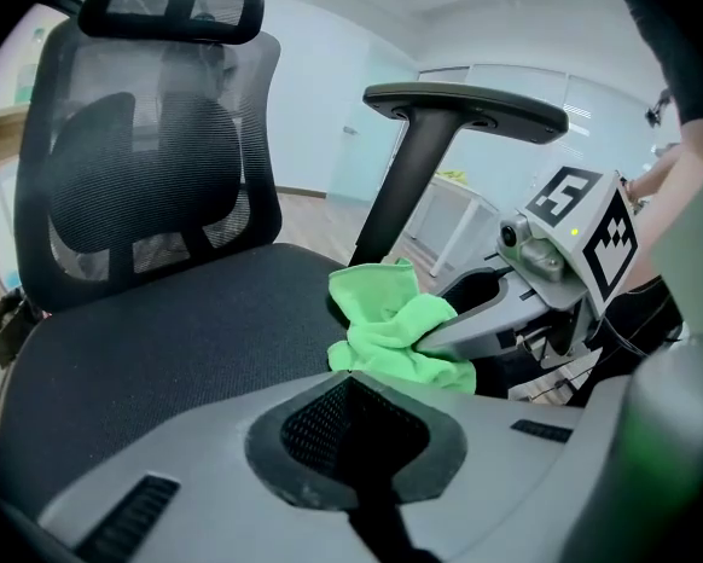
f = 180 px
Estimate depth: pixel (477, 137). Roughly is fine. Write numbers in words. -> Six feet.
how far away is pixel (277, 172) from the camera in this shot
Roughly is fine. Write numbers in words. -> Seven feet.
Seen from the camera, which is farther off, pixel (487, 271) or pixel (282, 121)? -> Pixel (282, 121).
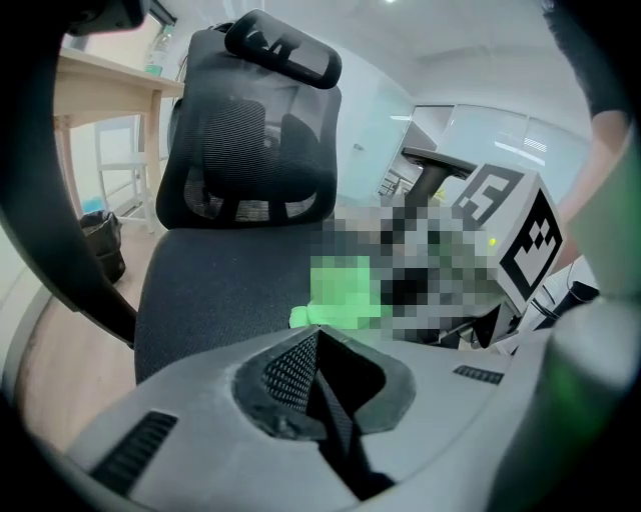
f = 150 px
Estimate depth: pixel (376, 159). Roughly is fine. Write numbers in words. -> Eight feet.
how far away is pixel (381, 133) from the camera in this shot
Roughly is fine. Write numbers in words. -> Seven feet.
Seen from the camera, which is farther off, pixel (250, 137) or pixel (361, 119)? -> Pixel (361, 119).
